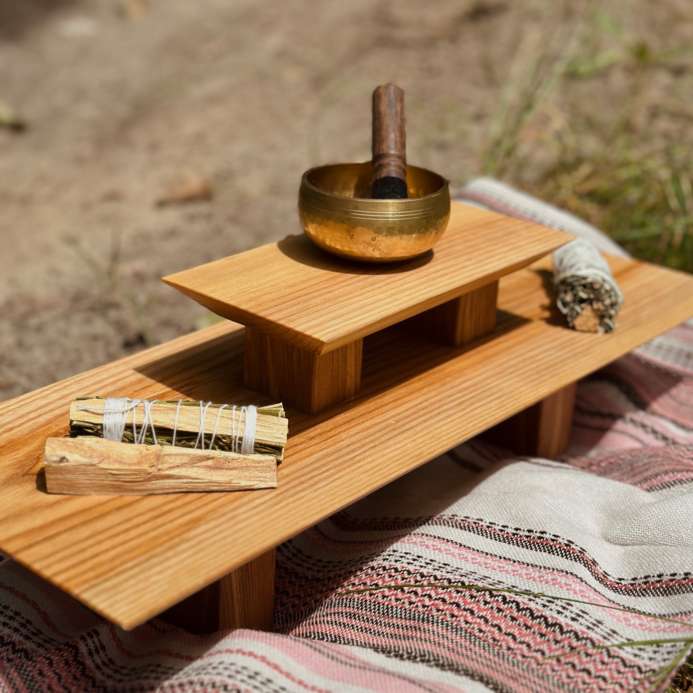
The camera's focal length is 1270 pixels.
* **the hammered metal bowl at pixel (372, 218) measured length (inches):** 3.4
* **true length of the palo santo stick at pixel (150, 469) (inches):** 4.6
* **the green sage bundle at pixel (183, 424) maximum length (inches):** 4.5
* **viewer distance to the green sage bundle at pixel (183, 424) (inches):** 26.4
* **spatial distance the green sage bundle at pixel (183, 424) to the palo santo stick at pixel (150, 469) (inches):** 1.4
